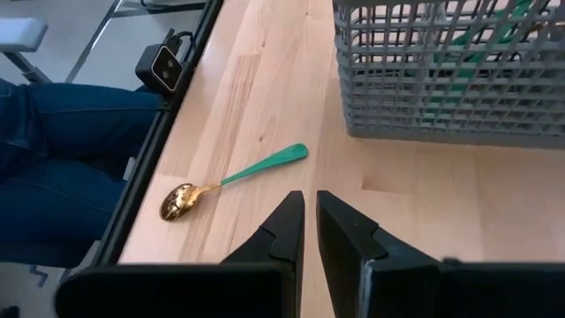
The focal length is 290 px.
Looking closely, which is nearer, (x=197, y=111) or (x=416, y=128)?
(x=416, y=128)

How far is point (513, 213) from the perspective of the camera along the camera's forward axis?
229 millimetres

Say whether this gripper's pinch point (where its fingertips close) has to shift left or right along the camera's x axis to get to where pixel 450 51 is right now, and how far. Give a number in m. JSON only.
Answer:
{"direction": "right", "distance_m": 0.094}

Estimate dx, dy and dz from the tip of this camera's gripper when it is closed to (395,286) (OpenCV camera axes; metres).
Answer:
(0.009, 0.003, -0.061)

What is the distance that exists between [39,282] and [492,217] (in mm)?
1555

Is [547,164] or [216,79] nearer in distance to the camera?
[547,164]

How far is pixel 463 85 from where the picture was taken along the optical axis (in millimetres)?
204

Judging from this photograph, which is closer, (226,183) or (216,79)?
(226,183)

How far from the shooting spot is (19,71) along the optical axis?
2.937ft

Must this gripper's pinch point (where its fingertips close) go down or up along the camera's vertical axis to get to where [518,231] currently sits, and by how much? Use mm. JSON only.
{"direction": "down", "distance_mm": 39}

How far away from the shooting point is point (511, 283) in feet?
0.112

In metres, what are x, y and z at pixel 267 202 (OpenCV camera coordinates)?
(-0.013, 0.044, 0.287)

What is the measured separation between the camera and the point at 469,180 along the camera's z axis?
0.815 feet

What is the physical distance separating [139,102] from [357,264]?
0.854 meters

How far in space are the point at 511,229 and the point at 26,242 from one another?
904 mm

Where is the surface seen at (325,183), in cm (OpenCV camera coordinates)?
(4.4, 2.5, 28.1)

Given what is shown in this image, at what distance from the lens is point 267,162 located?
30.0cm

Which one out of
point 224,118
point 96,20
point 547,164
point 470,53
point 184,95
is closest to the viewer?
point 470,53

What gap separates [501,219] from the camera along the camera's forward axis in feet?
0.751

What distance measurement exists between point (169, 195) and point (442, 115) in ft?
0.894

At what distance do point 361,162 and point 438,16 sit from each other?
146mm

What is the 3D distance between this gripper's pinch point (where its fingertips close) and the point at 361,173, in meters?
0.179

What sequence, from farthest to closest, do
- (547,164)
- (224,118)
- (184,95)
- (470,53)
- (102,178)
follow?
(102,178)
(184,95)
(224,118)
(547,164)
(470,53)

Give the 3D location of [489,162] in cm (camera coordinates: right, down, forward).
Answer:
(18.4, 0.4, 25.1)

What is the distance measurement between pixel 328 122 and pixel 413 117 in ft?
0.291

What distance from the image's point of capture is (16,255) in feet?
2.221

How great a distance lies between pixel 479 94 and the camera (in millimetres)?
205
